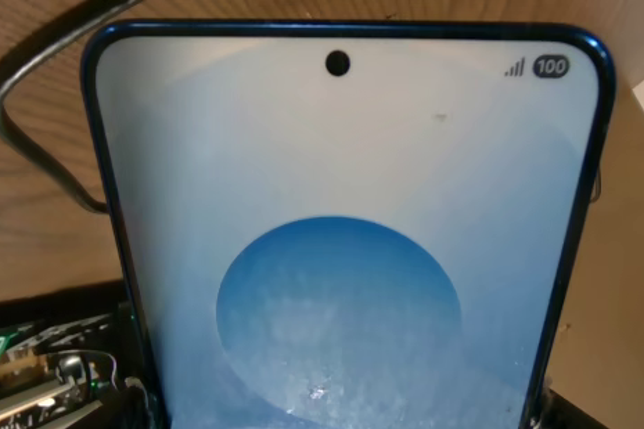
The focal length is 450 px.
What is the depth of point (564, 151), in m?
0.068
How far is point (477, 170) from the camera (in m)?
0.071
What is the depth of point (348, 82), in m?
0.067
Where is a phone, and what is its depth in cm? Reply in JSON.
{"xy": [349, 163], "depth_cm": 7.1}
